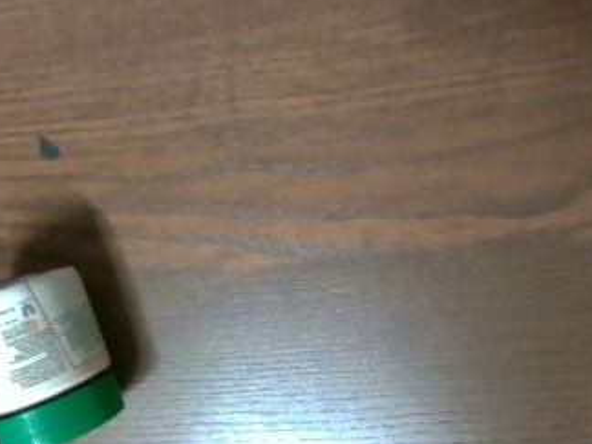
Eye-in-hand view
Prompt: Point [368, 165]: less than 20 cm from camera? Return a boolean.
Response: False

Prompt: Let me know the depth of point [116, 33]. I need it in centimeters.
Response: I'd estimate 33 cm.

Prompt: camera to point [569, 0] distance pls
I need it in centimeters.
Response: It's about 30 cm away.

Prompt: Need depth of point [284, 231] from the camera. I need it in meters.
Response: Depth: 0.32 m.

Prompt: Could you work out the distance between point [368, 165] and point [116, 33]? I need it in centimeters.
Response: Looks like 16 cm.

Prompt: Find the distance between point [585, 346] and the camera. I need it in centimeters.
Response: Its depth is about 30 cm.

